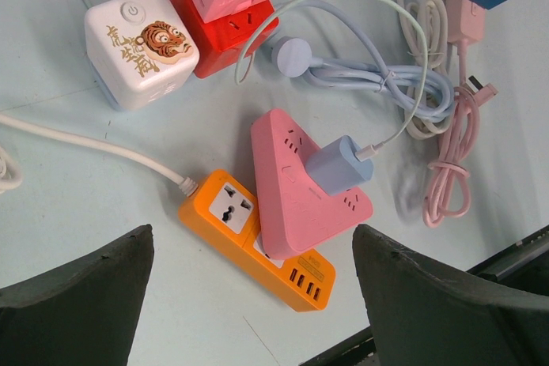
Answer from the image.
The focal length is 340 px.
**If the orange power strip located at x=220, y=209 and the light-blue plug were packed in a box in reverse order from how the photo shows them, which side would the orange power strip located at x=220, y=209 be on, right or left?**
right

**To shrink the gap between the pink triangular power strip located at x=306, y=216 and the orange power strip located at x=220, y=209, which way in the picture should the pink triangular power strip located at x=306, y=216 be slid, left or right?**
left

**Swiping the light-blue plug away from the gripper: right or left, from the camera's view?**
right

